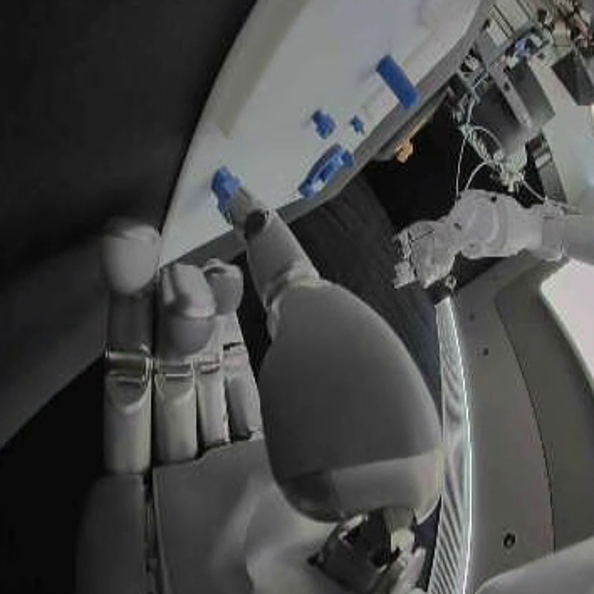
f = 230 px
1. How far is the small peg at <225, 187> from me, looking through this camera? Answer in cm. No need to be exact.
13 centimetres.
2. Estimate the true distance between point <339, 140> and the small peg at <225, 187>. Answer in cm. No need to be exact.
21 centimetres.
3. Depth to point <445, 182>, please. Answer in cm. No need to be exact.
237 centimetres.
